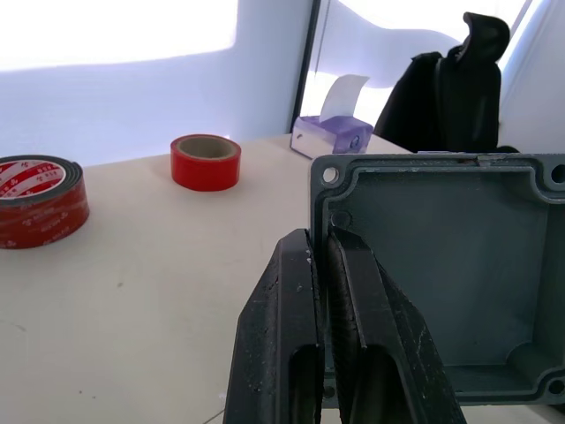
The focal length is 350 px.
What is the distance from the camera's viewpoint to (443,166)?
9.3 cm

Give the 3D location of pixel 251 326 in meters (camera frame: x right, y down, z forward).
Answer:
(-0.006, 0.021, 0.062)

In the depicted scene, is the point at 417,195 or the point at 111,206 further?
the point at 111,206

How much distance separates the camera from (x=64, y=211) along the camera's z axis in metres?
0.361

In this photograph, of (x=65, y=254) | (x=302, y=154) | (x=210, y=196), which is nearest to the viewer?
(x=65, y=254)

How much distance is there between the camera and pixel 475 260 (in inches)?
4.16

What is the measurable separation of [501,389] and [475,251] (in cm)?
4.0

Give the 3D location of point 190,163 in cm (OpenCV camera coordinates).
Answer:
(-12.7, -6.0, 47.1)

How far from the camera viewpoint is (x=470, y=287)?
107 mm

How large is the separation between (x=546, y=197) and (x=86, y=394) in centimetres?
27.4

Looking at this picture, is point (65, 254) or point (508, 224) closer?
point (508, 224)

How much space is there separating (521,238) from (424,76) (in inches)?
39.74

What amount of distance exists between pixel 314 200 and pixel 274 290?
0.031 m

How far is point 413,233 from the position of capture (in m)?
0.104

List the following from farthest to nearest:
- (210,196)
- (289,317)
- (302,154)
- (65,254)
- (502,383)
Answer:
1. (302,154)
2. (210,196)
3. (65,254)
4. (502,383)
5. (289,317)

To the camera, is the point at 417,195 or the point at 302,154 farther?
the point at 302,154

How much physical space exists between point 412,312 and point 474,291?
5.7 cm

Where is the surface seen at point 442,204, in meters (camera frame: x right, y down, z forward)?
(0.047, -0.001, 0.103)

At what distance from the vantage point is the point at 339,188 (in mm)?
92

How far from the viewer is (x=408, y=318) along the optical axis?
0.062 m

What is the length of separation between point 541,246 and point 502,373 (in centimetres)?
4.1

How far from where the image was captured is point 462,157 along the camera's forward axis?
0.093m

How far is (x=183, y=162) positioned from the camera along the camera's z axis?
0.474 metres
